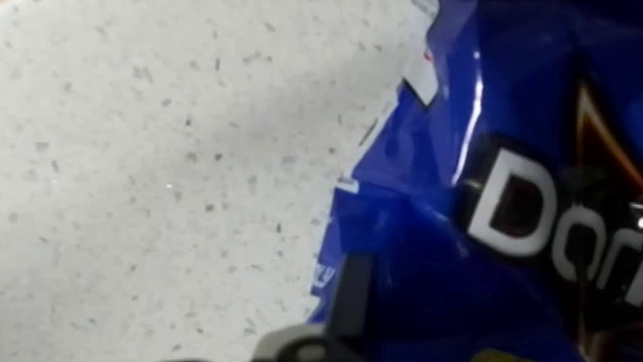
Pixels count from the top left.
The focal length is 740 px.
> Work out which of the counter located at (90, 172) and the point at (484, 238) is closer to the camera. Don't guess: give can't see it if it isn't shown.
point at (484, 238)
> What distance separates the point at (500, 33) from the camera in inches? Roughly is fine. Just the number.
5
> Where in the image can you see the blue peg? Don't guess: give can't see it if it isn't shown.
can't see it
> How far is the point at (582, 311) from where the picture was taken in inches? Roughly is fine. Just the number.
5
